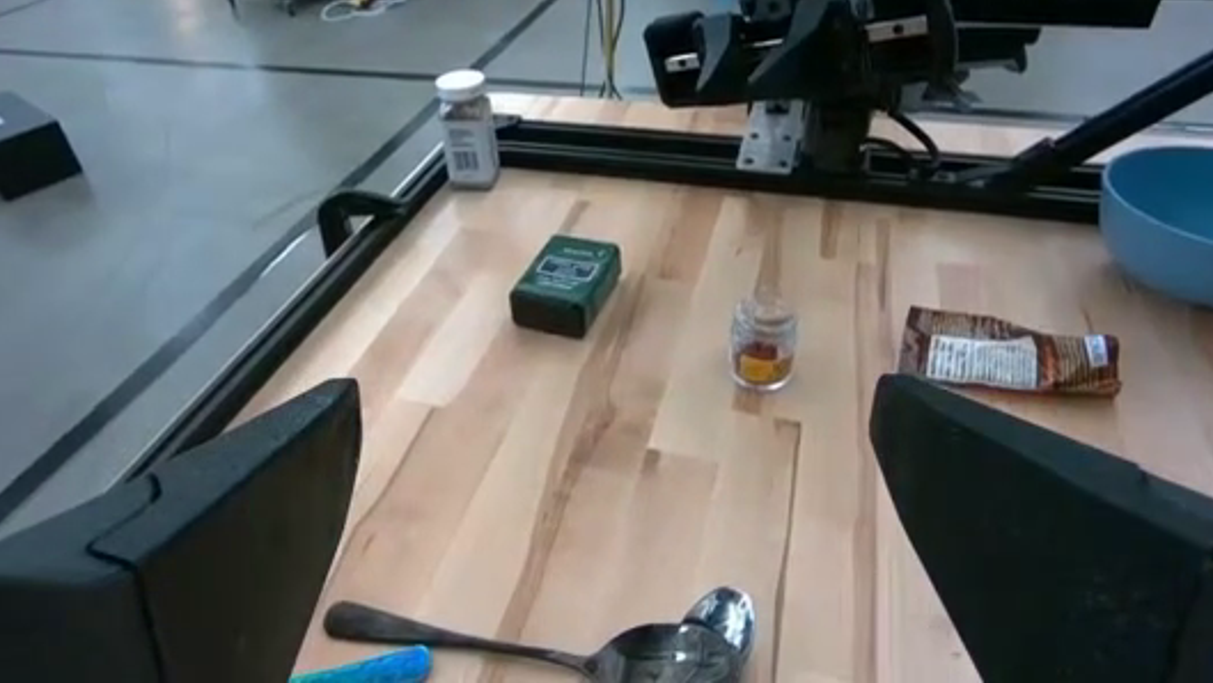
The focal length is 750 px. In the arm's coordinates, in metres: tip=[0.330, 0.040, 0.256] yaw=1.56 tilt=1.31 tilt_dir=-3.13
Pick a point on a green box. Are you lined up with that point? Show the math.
Green box: pixel (562, 287)
Where the gripper would land, going straight down: below the picture
Offset right in the picture ~ -0.022 m
Offset up in the picture ~ 0.359 m
Picture right, in the arm's axes = (cos(yaw), sin(yaw)) = (cos(1.56), sin(1.56)) = (0.011, 1.000)
Picture up, in the arm's axes = (-sin(yaw), cos(yaw)) = (-1.000, 0.011)
Move = offset right * picture right + offset up * picture up = -0.022 * (0.011, 1.000) + 0.359 * (-1.000, 0.011) = (-0.359, -0.018) m
Target = tip + move = (0.330, 0.040) + (-0.359, -0.018) = (-0.029, 0.022) m
Distance to move = sqrt((-0.359)**2 + (-0.018)**2) = 0.359 m
Lined up (within 0.02 m)? 0.359 >= 0.02, so no
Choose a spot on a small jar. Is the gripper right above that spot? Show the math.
Small jar: pixel (767, 342)
Where the gripper would land, going straight down: below the picture
Offset right in the picture ~ 0.105 m
Offset up in the picture ~ 0.276 m
Picture right, in the arm's axes = (cos(yaw), sin(yaw)) = (cos(1.56), sin(1.56)) = (0.011, 1.000)
Picture up, in the arm's axes = (-sin(yaw), cos(yaw)) = (-1.000, 0.011)
Move = offset right * picture right + offset up * picture up = 0.105 * (0.011, 1.000) + 0.276 * (-1.000, 0.011) = (-0.275, 0.108) m
Target = tip + move = (0.330, 0.040) + (-0.275, 0.108) = (0.055, 0.148) m
Distance to move = sqrt((-0.275)**2 + 0.108**2) = 0.295 m
Lined up (within 0.02 m)? 0.295 >= 0.02, so no
